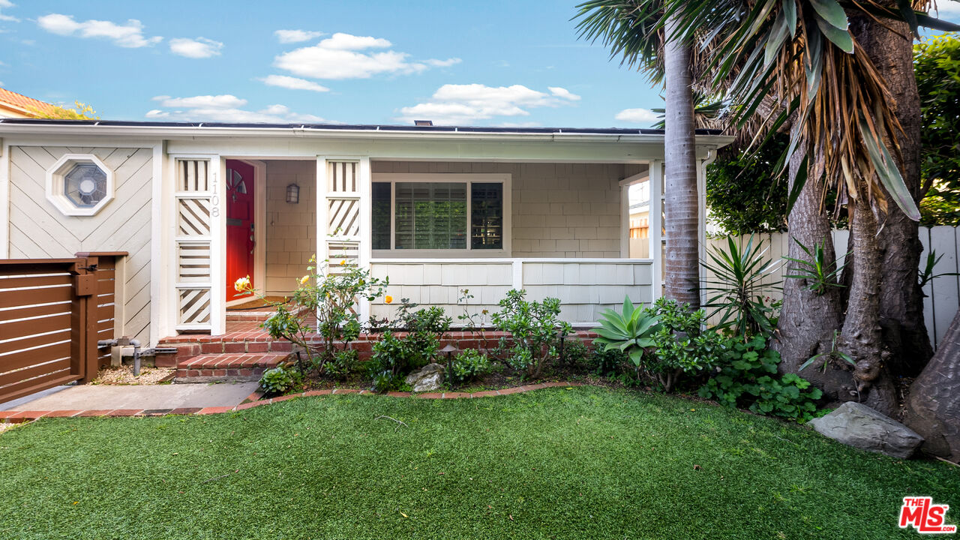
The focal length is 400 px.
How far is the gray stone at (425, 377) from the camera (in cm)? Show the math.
Edge pixels: (405, 382), (444, 367)
Real span: about 38.3 cm
Span in the image = sqrt((444 - 405)^2 + (382 - 367)^2) = 42 px
Distance from the camera = focal length * real span / span in the image = 400 * 38.3 / 42 = 364.8 cm
